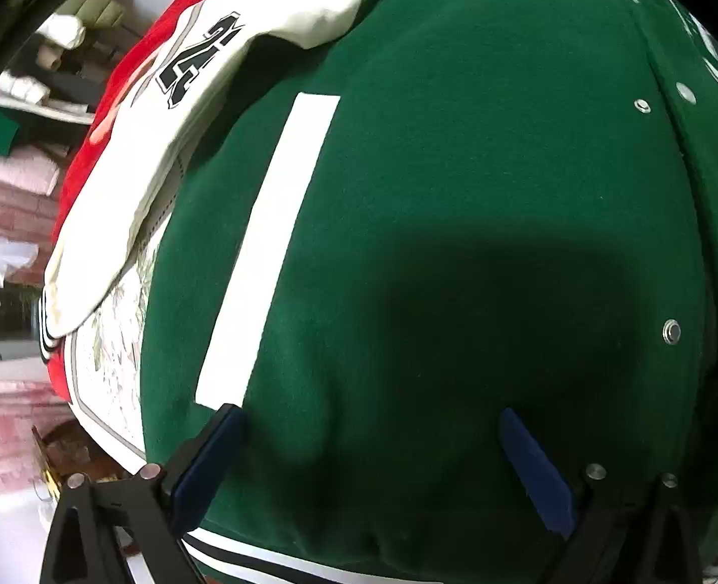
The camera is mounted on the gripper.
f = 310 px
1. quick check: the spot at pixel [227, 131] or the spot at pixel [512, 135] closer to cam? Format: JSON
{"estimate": "spot at pixel [512, 135]"}
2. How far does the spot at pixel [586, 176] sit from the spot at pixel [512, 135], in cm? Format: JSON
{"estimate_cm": 3.4}
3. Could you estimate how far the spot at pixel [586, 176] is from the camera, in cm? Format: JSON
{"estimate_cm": 8.9}
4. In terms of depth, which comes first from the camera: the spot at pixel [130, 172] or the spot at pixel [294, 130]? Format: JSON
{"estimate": "spot at pixel [294, 130]"}
